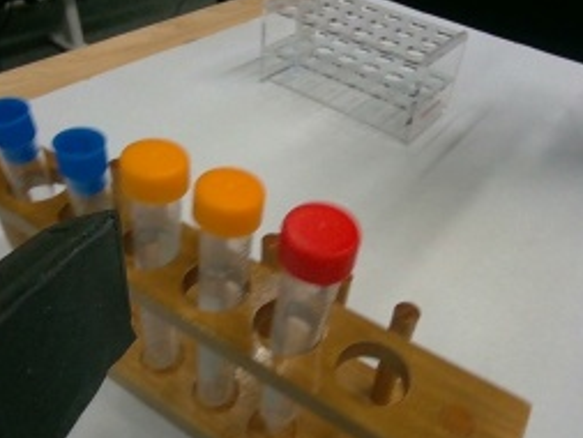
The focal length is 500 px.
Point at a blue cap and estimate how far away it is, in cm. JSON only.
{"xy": [81, 141], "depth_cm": 16.5}
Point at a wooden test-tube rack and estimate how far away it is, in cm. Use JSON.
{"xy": [427, 432], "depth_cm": 13.7}
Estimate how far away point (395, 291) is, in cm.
28.8
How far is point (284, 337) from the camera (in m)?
0.148
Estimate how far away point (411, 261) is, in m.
0.307
